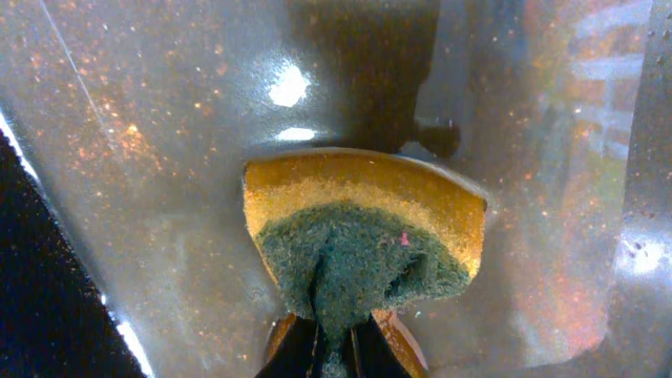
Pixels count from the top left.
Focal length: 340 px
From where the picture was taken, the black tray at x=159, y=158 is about 88 mm away.
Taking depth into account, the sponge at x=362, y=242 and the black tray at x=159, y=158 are 57 mm apart.
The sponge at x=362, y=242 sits 73 mm from the camera.
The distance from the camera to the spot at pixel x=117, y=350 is 114 mm.
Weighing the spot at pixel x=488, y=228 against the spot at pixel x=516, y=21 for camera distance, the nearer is the spot at pixel x=516, y=21.
